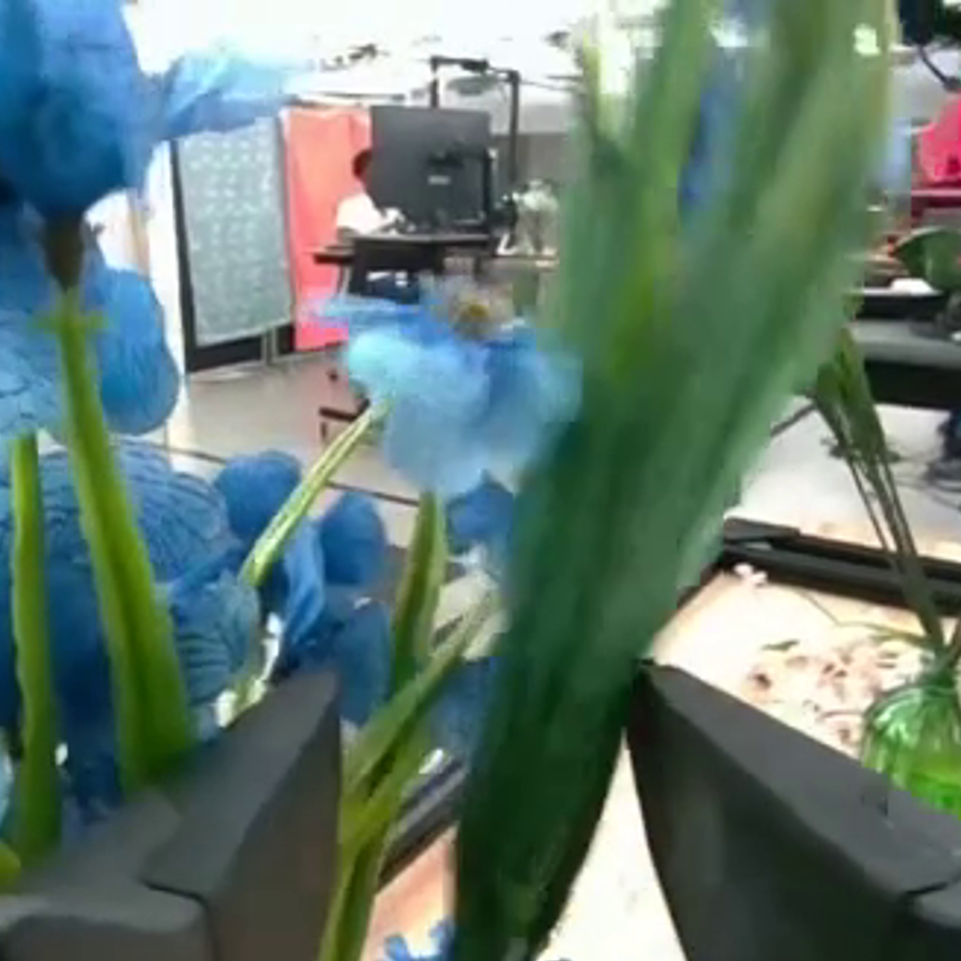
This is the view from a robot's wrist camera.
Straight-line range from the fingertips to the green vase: 0.415m.
